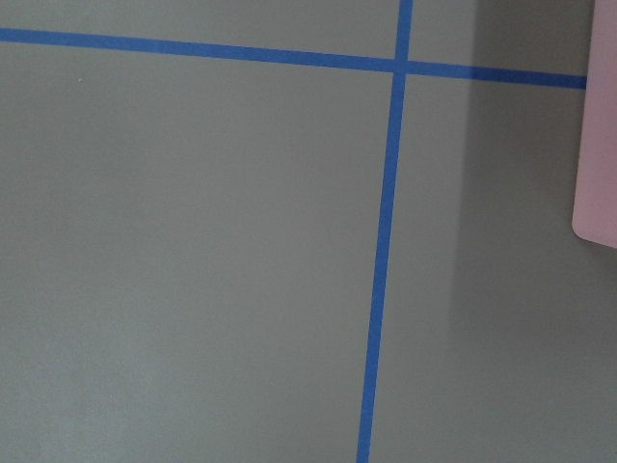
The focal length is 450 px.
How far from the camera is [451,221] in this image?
13.86 inches

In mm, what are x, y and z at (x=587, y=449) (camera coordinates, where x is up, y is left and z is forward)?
(-178, -229, 367)

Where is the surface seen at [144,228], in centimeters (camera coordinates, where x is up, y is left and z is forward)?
(0.5, 13.0, 35.4)

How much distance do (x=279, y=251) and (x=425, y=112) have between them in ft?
0.513

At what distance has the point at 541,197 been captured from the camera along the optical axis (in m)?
0.350

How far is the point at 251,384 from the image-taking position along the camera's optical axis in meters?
0.364

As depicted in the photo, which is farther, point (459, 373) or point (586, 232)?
point (459, 373)

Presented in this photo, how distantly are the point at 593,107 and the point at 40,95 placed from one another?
416 millimetres

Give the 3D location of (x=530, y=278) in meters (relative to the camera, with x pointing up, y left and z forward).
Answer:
(-0.035, -0.176, 0.355)

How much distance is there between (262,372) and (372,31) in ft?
0.921

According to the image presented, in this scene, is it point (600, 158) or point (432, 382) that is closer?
point (600, 158)

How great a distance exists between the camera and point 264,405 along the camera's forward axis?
1.198ft

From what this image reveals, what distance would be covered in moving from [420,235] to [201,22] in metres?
0.235

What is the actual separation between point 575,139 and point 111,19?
1.207 feet

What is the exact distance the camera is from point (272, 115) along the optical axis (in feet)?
1.137

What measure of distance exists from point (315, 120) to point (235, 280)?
140 millimetres

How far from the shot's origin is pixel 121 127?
34.8 centimetres

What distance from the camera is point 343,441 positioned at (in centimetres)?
36.7

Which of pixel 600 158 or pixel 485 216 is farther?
pixel 485 216

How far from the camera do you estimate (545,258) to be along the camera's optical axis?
1.160 ft

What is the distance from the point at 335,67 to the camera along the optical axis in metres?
0.343
